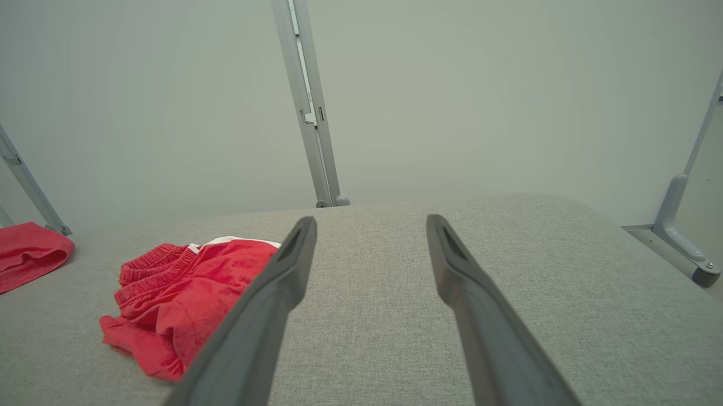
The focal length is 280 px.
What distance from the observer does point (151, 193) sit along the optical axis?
878 mm

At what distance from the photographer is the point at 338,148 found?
2.552 ft

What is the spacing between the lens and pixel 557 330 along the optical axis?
9.31 inches

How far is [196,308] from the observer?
24.6 centimetres

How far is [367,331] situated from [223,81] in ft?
2.361

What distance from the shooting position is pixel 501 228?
38.4 centimetres

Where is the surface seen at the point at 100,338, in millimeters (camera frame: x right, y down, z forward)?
(-282, 148, 288)

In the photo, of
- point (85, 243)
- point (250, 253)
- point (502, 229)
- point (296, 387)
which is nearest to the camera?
point (296, 387)

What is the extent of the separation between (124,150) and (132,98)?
0.556 feet

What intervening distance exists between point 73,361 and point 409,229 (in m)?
0.408

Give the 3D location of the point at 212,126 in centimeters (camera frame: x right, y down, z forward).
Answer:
(-41.1, -20.9, 76.3)

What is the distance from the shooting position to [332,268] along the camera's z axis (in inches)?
13.46

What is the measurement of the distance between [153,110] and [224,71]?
248 millimetres

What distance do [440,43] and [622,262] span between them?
56.3 cm

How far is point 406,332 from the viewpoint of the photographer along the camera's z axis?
254 mm

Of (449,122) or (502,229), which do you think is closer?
(502,229)

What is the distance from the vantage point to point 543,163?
0.746 metres

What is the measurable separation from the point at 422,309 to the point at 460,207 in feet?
0.742

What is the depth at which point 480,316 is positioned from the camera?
0.070 meters

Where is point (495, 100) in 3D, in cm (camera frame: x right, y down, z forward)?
(33.3, -25.1, 68.6)

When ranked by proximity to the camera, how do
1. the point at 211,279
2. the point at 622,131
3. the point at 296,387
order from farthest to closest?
the point at 622,131 → the point at 211,279 → the point at 296,387

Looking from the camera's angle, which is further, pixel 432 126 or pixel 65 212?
pixel 65 212

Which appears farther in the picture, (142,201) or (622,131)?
(142,201)
